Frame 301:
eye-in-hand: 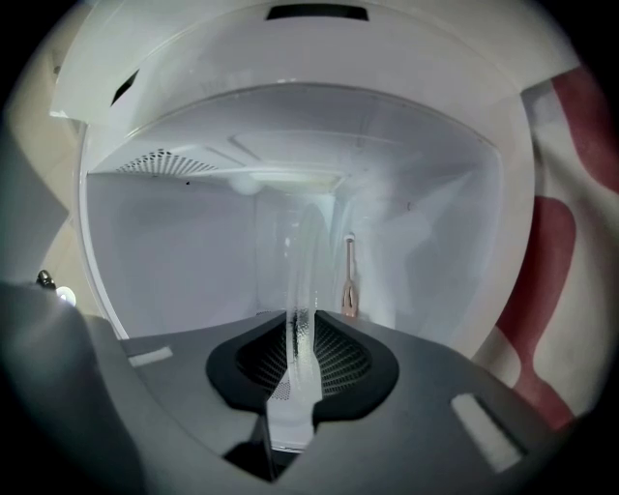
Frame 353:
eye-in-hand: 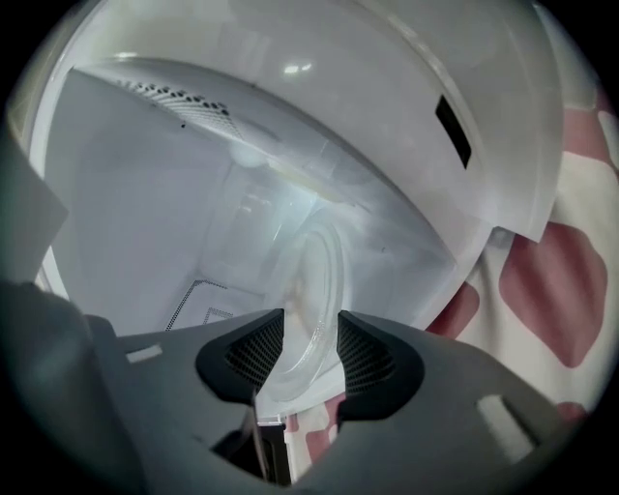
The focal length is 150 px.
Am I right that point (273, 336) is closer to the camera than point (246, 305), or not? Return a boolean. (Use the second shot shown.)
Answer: True
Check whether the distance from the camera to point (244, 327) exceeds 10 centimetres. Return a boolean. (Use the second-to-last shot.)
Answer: False
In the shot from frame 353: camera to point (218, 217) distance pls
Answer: 24.5 centimetres
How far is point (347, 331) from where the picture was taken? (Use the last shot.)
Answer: 8.1 centimetres
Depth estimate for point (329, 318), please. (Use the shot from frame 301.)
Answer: 9.0 centimetres
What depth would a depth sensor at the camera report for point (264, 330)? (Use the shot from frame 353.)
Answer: 7.6 centimetres
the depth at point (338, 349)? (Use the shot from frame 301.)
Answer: 7.6 centimetres
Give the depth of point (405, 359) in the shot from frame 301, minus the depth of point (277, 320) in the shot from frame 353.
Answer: -4.4 centimetres
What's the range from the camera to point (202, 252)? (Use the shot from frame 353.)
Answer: 26.0 centimetres
